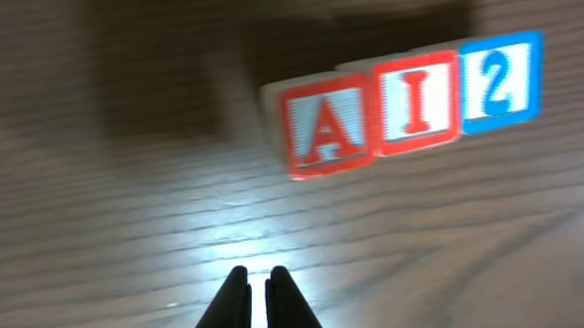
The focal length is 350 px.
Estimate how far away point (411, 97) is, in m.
0.111
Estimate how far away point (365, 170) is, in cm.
14.8
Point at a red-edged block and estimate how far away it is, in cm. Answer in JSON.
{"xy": [416, 81], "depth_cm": 11.0}
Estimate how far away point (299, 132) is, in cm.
10.8
